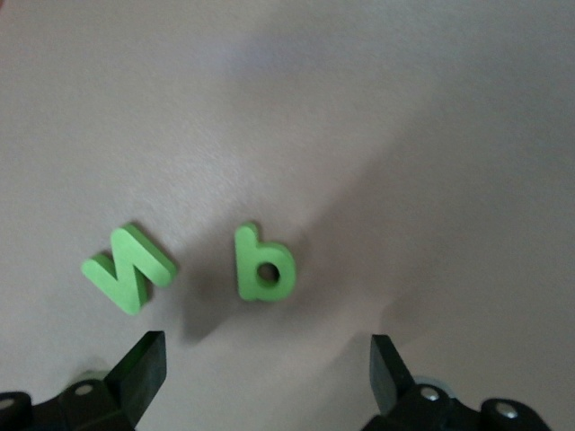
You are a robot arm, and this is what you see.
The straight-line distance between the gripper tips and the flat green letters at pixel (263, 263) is 44 millimetres.
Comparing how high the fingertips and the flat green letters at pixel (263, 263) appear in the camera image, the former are lower.
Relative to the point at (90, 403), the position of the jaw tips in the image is higher.
